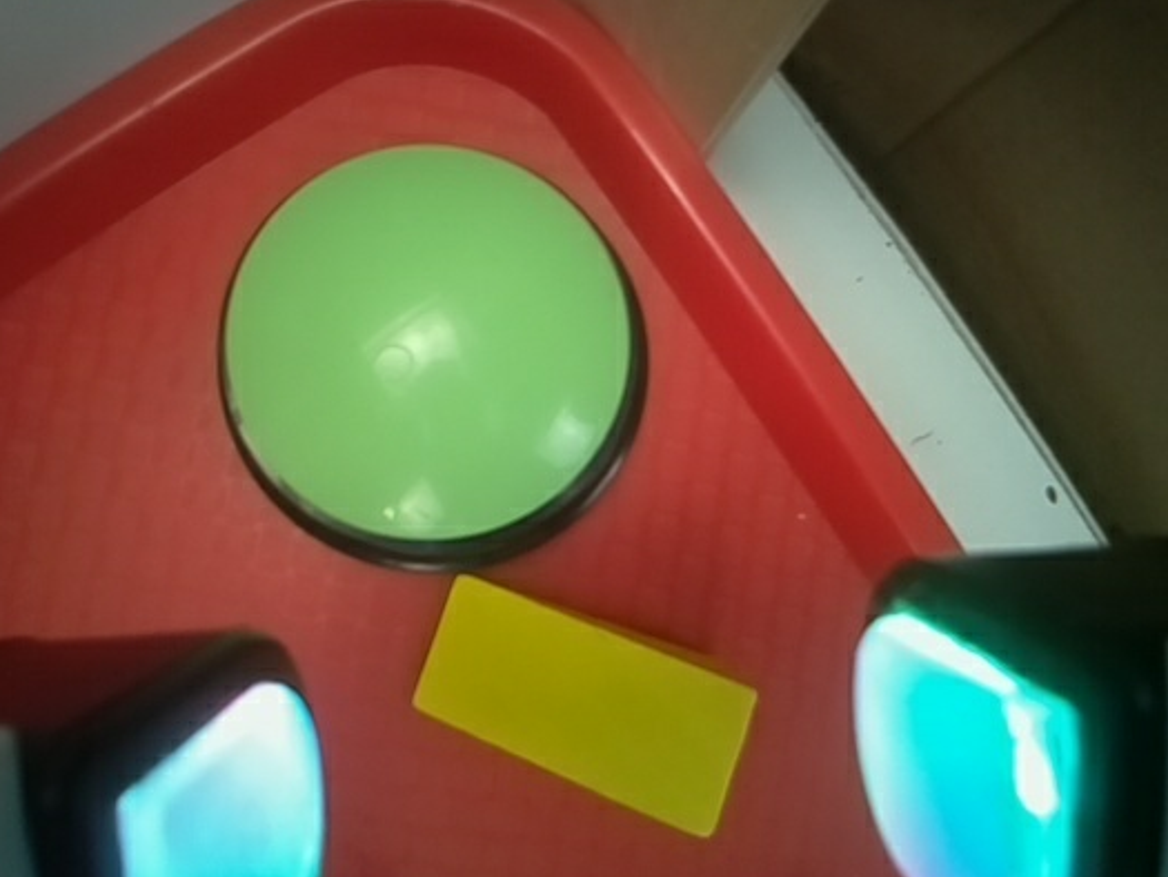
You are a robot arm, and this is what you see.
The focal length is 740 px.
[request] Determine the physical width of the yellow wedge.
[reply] 29 mm.
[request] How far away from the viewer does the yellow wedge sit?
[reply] 139 mm.
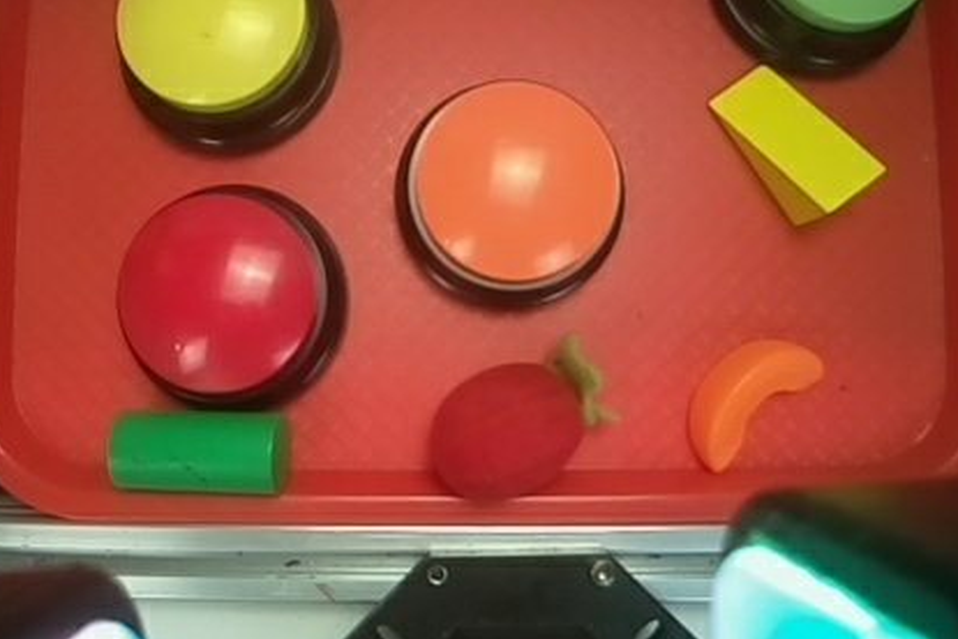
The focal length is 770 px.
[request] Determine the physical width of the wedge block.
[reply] 35 mm.
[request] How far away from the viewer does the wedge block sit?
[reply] 284 mm.
